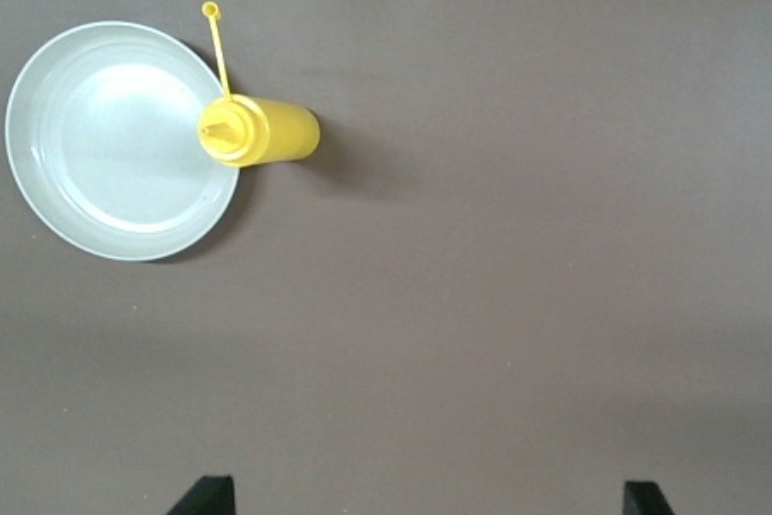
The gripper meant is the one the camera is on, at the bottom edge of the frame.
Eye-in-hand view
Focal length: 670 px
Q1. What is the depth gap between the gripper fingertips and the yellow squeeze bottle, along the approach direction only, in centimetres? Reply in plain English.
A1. Roughly 27.4 centimetres.

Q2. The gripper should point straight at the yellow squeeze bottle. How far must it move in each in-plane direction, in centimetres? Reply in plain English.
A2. Translate 13.7 centimetres left and 10.8 centimetres up.

